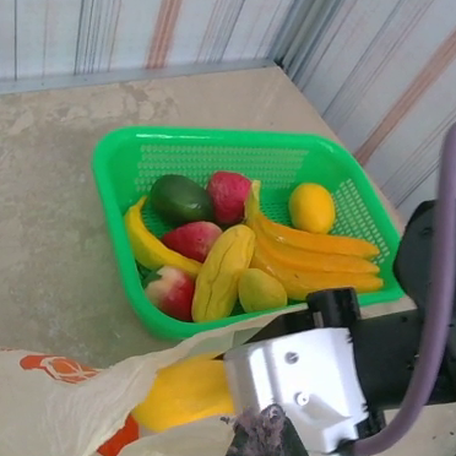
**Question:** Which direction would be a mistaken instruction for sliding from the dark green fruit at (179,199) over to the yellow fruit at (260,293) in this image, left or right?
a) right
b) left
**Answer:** b) left

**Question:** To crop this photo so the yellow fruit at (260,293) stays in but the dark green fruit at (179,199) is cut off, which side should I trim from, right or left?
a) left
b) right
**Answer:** a) left

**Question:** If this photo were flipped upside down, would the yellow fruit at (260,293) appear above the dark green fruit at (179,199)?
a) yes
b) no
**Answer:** a) yes

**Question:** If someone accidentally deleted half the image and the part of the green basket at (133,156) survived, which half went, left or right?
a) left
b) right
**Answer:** b) right

